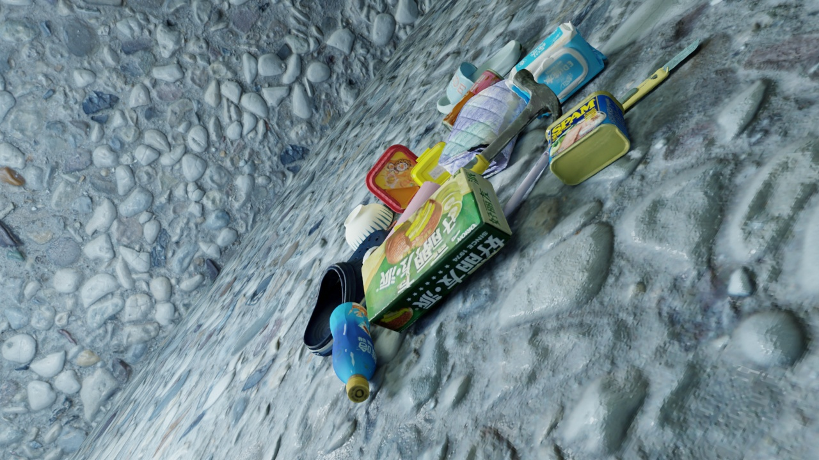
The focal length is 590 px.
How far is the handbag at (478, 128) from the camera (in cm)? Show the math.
Opposite edges: (505, 79), (451, 174)
Real size ≈ 18.9 cm
Apparent size = √((505 - 451)² + (174 - 79)²) = 109 px
Depth = focal length × real size / apparent size = 590 × 18.9 / 109 = 102.3 cm
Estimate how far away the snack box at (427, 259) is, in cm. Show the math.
Opposite edges: (366, 309), (495, 194)
Real size ≈ 24.5 cm
Apparent size = √((495 - 366)² + (309 - 194)²) = 173 px
Depth = focal length × real size / apparent size = 590 × 24.5 / 173 = 83.6 cm
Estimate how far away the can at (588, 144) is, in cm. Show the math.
Opposite edges: (549, 165), (623, 114)
Real size ≈ 11.5 cm
Apparent size = √((623 - 549)² + (165 - 114)²) = 90 px
Depth = focal length × real size / apparent size = 590 × 11.5 / 90 = 75.4 cm
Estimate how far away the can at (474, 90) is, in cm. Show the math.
Opposite edges: (443, 122), (497, 72)
Real size ≈ 15.4 cm
Apparent size = √((497 - 443)² + (122 - 72)²) = 74 px
Depth = focal length × real size / apparent size = 590 × 15.4 / 74 = 122.8 cm
